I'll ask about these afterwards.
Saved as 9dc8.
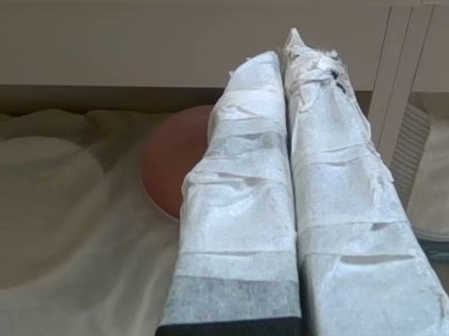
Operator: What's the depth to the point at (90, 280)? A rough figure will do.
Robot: 0.76 metres
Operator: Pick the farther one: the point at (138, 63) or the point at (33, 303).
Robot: the point at (33, 303)
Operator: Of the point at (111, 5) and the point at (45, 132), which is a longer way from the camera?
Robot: the point at (45, 132)
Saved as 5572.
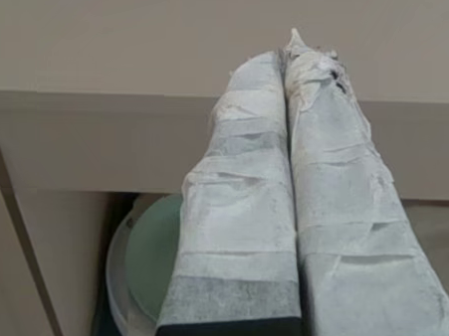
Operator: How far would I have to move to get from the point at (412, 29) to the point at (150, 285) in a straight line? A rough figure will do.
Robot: 0.45 metres
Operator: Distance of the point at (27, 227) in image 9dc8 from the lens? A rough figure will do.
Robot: 0.80 metres
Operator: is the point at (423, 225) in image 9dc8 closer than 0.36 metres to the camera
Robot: no
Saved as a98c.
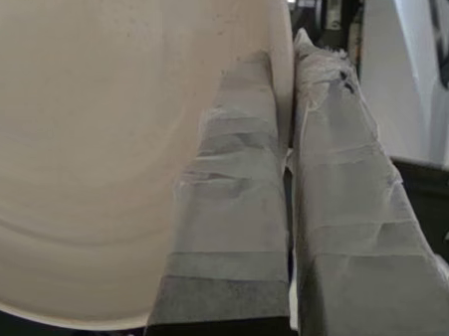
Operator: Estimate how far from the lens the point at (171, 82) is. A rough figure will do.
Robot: 0.18 metres
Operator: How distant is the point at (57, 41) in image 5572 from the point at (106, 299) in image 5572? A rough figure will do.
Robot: 0.44 metres
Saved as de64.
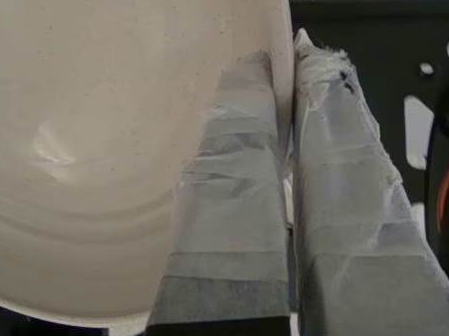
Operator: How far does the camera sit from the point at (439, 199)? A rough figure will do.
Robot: 0.25 metres
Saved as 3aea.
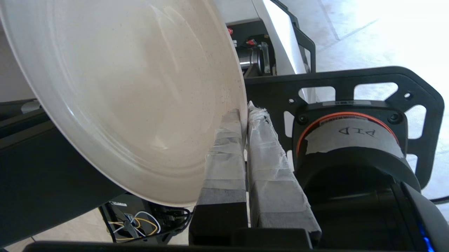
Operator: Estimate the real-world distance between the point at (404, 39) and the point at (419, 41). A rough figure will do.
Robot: 0.05 metres
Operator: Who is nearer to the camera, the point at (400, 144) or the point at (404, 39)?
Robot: the point at (400, 144)
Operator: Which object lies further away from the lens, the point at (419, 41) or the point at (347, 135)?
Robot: the point at (419, 41)
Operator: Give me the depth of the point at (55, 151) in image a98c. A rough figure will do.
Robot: 0.21 metres
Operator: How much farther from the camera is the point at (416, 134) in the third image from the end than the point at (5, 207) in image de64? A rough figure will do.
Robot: 0.71 metres
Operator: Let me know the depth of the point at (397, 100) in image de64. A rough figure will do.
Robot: 0.26 metres
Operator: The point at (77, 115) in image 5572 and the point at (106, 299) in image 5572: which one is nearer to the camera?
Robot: the point at (77, 115) in image 5572
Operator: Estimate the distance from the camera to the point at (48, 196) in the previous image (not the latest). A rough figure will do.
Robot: 0.21 metres
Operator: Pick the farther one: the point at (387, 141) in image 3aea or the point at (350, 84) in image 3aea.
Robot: the point at (350, 84) in image 3aea
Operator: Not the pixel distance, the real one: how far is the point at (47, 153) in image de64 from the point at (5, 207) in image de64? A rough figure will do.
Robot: 0.02 metres
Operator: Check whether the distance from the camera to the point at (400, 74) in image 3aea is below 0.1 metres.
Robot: no
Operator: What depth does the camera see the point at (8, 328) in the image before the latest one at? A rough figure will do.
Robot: 0.39 metres
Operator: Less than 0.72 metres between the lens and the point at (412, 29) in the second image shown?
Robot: yes
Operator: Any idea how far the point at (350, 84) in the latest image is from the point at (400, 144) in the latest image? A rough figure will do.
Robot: 0.07 metres
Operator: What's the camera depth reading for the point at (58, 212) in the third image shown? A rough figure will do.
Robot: 0.21 metres
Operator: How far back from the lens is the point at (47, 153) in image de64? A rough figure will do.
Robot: 0.21 metres
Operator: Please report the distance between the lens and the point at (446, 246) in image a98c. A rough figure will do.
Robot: 0.33 metres
